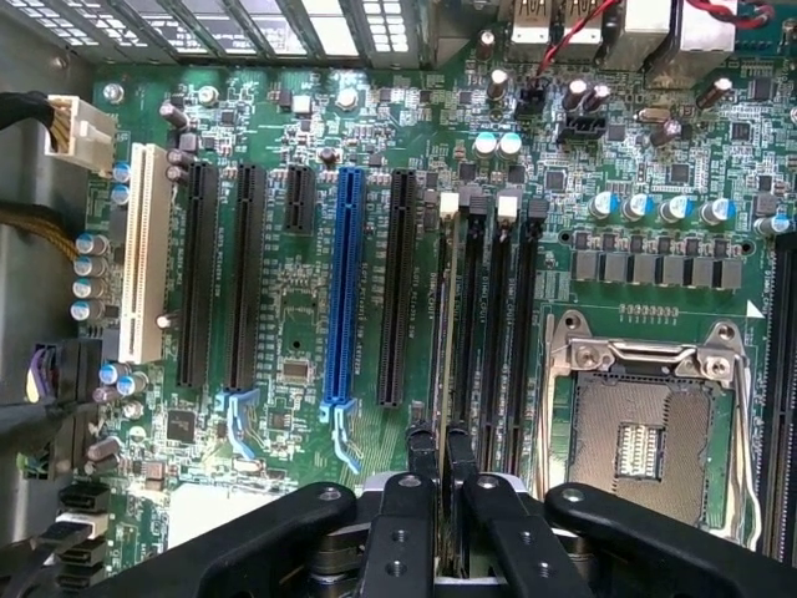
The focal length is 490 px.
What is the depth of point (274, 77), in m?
0.20
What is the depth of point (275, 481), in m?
0.20
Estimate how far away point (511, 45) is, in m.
0.18
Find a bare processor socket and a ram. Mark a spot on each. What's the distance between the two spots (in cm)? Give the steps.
Bare processor socket: pixel (641, 436), depth ≈ 18.3 cm
Ram: pixel (445, 335), depth ≈ 19.0 cm
Offset across the image ≈ 8.2 cm
Depth offset = 19.0 - 18.3 = 0.7 cm
Distance = sqrt(offset across the image^2 + depth offset^2) = sqrt(8.2^2 + 0.7^2) = 8.2 cm
